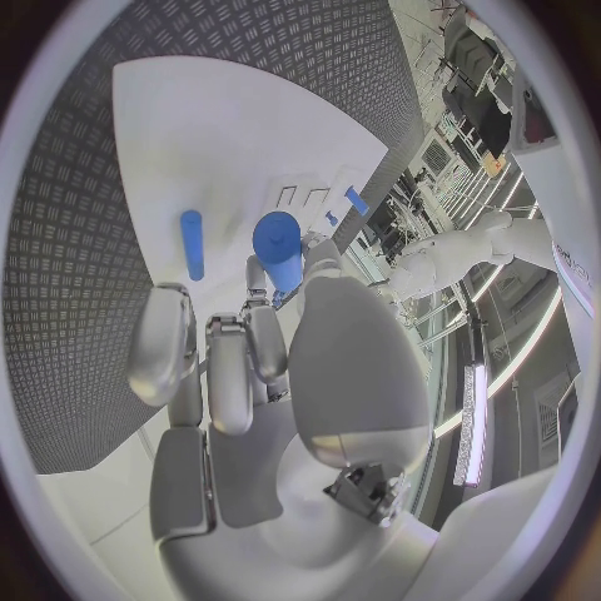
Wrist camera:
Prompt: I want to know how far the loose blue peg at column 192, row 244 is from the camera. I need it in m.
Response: The loose blue peg at column 192, row 244 sits about 0.097 m away.

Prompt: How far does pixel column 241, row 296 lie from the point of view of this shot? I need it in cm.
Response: Estimated at 26.1 cm.

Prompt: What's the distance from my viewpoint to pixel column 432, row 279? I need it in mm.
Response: The camera is 314 mm from pixel column 432, row 279.

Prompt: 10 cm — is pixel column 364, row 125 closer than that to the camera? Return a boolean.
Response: False

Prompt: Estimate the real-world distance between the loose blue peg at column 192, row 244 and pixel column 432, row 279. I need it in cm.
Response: approx 44.3 cm

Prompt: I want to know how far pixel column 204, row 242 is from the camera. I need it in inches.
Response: Looks like 4.9 in.

